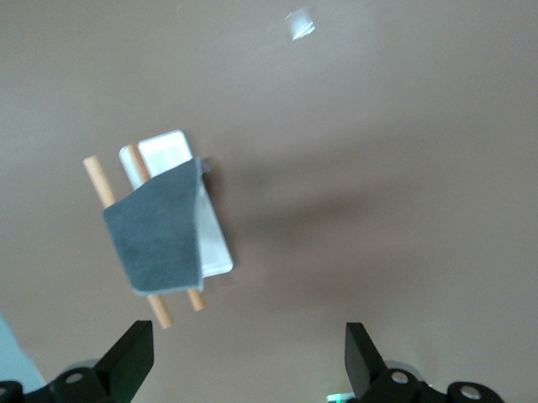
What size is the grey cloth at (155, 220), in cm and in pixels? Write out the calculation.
Physical size: about 14.4 cm
Endpoints: (150, 180), (164, 292)
Size in the image = sqrt((164 - 150)^2 + (292 - 180)^2) = 113 px
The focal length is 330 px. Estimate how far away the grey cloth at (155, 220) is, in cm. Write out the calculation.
Depth = focal length * physical size / size in the image = 330 * 14.4 / 113 = 42.1 cm
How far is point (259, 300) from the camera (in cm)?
56.9
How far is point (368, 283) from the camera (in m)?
0.538
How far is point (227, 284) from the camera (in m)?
0.565
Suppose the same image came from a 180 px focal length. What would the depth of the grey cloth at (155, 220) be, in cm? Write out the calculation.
Depth = focal length * physical size / size in the image = 180 * 14.4 / 113 = 22.9 cm
